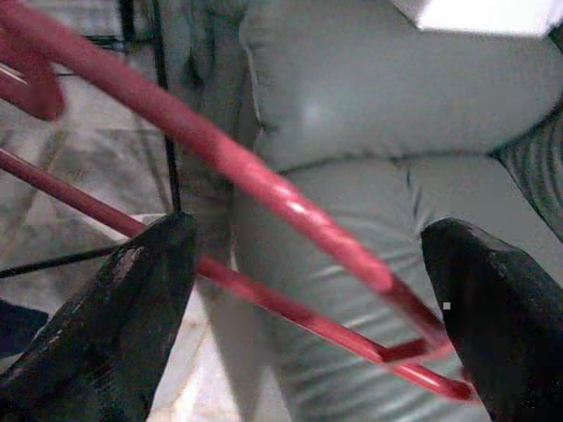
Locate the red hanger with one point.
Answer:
[265, 189]

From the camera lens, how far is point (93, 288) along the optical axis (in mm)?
64

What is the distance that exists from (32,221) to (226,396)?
1.847 ft

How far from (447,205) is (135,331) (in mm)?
539

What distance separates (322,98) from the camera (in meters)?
0.44

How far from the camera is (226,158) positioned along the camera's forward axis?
7.2 cm

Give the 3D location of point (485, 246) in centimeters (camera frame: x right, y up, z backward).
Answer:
(4.3, -0.8, -7.5)

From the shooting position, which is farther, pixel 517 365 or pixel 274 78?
pixel 274 78

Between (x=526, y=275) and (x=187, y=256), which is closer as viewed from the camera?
(x=526, y=275)

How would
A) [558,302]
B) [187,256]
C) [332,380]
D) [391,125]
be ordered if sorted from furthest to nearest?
[391,125] > [332,380] > [187,256] > [558,302]

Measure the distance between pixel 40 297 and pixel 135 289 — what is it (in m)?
0.82

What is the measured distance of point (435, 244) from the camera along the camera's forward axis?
0.308 ft

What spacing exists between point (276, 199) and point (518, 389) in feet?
0.19

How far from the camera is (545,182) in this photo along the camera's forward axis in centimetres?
58.8

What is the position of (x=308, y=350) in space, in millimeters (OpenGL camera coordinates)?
(30, -161, -398)

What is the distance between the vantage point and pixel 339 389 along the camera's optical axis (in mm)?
374

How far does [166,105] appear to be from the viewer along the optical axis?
0.07 m

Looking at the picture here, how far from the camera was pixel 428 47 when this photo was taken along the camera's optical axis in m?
0.50
